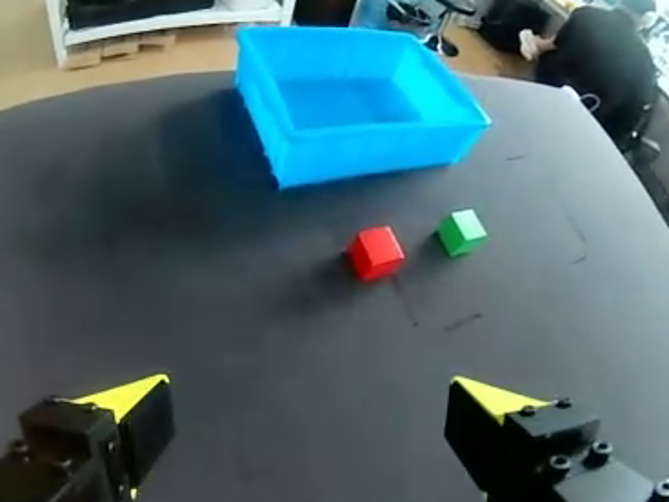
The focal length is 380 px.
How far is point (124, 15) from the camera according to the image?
4.148 ft

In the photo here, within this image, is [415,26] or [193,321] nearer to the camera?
[193,321]

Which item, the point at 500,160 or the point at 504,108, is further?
the point at 504,108

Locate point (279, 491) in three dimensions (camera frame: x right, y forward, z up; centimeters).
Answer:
(-3.3, 21.2, -15.7)

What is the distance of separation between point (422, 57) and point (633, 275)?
0.43m

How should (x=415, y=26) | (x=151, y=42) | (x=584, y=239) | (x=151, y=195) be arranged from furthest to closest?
(x=415, y=26) → (x=151, y=42) → (x=584, y=239) → (x=151, y=195)

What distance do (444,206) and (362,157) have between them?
0.342 feet

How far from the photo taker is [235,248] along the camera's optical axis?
0.29 m

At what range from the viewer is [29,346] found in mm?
204

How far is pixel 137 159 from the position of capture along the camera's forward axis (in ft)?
1.01

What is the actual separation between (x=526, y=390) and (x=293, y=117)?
0.35 m

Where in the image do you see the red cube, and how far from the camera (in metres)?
(377, 251), 0.290 metres

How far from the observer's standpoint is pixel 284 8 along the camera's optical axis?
1.59 metres

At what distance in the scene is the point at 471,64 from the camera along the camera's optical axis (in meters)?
2.13

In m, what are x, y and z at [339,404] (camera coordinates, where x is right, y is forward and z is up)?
(0.004, 0.253, -0.107)

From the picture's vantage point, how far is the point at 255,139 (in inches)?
13.97

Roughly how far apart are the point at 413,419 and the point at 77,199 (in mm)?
326

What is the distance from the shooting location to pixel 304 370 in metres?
0.26
